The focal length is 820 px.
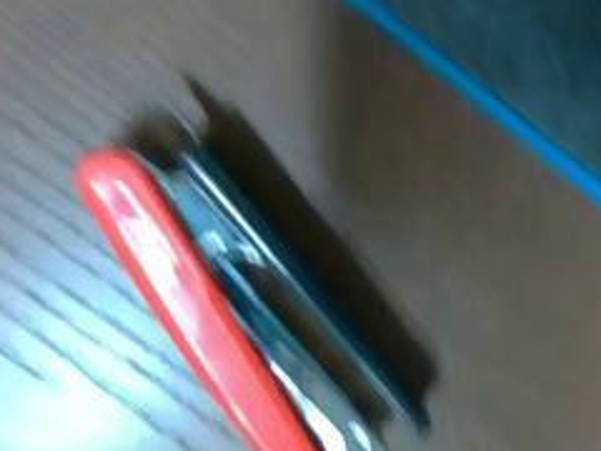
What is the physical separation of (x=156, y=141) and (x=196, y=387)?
64mm

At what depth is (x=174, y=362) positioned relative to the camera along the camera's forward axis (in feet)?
0.736

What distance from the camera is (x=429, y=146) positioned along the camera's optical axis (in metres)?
0.215

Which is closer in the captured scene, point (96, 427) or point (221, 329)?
point (221, 329)

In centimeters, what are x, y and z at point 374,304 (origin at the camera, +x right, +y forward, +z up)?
(2.0, 22.0, -2.1)

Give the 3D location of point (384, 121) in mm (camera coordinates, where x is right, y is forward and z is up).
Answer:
(22, 214, 27)

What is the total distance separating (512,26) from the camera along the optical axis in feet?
0.607

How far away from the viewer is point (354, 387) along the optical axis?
214 mm

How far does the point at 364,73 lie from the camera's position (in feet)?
0.699

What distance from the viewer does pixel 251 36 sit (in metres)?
0.213

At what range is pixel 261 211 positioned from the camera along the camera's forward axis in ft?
0.715

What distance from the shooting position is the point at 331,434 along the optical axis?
209 millimetres

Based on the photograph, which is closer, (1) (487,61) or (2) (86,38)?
(1) (487,61)

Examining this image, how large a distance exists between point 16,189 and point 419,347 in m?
0.107

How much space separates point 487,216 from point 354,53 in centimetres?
5.4

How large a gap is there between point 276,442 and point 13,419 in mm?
70

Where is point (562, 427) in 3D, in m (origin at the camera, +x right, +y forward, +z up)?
(0.075, 0.223, -0.058)

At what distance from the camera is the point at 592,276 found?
0.217 m

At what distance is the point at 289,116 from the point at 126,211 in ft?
0.155

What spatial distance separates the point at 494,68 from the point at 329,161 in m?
0.051

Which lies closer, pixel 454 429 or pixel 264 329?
pixel 264 329
